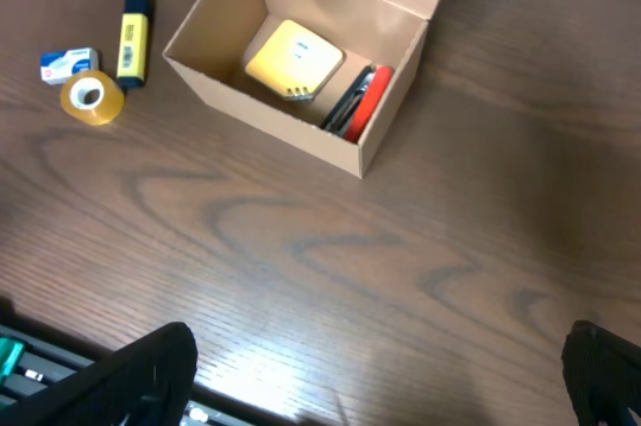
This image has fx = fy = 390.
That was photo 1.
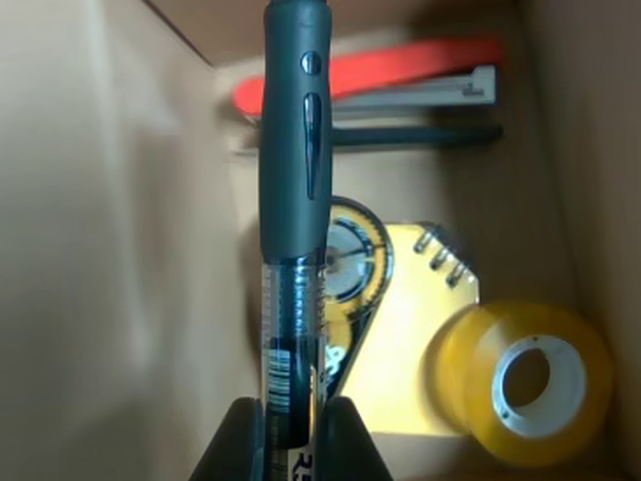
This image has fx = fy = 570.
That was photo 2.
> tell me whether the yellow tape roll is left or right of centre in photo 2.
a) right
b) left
a
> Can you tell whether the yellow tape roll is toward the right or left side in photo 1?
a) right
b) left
b
